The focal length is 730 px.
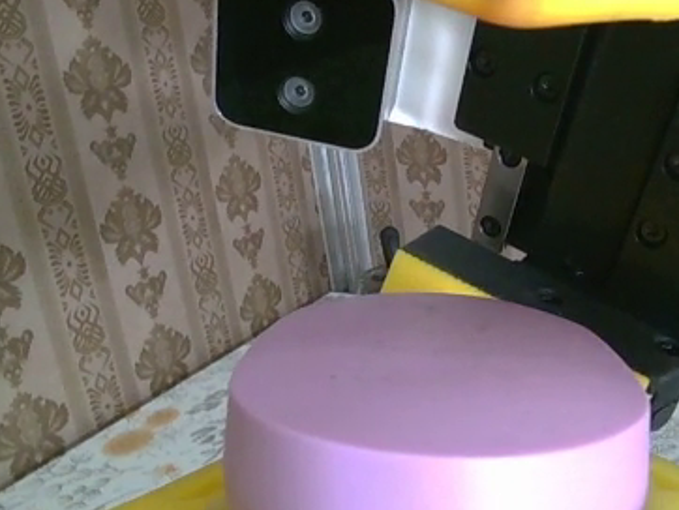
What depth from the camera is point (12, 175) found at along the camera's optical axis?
0.611m

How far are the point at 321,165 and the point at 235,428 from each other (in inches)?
33.26

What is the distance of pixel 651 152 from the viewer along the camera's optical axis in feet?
0.448

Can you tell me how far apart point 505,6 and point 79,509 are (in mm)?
574

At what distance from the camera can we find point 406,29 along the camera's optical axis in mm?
166

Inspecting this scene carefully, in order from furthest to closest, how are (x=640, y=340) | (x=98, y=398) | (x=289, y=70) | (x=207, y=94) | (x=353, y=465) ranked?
(x=207, y=94) → (x=98, y=398) → (x=289, y=70) → (x=640, y=340) → (x=353, y=465)

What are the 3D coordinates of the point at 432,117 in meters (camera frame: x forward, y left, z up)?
(0.172, -0.022, 0.033)

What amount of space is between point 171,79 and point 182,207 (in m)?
0.125

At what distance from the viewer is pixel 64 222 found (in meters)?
0.649

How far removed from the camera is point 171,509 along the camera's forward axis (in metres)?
0.075

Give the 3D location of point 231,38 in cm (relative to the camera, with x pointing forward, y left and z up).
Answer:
(17.0, 2.4, 5.0)

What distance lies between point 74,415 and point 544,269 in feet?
1.944

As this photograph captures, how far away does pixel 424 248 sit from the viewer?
154 millimetres

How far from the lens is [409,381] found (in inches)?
2.56

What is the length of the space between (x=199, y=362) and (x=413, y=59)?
25.57 inches

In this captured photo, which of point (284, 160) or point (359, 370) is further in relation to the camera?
point (284, 160)

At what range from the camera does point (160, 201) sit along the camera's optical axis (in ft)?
2.388

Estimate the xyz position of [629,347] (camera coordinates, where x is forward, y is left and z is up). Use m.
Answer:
(0.137, -0.056, -0.018)

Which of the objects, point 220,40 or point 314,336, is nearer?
point 314,336

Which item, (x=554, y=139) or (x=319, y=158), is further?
(x=319, y=158)

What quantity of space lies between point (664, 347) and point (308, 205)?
30.46 inches

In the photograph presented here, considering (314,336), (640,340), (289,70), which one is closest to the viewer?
(314,336)

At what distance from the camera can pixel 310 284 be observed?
917 mm
